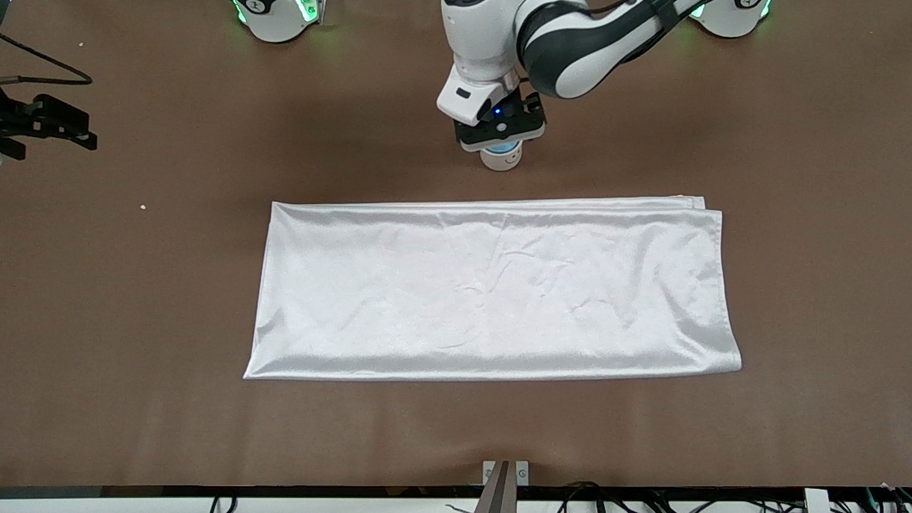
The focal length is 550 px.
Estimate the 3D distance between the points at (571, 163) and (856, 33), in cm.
73.9
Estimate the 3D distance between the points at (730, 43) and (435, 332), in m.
0.907
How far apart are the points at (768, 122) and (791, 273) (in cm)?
33.0
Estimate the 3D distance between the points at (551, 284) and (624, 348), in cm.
17.8
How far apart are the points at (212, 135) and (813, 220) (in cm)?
126.5
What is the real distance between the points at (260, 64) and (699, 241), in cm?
102.8
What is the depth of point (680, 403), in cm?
98.7
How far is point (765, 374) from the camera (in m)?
1.000
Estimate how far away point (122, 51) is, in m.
1.282
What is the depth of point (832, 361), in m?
1.014
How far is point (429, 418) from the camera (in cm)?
99.1
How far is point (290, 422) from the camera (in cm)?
99.3
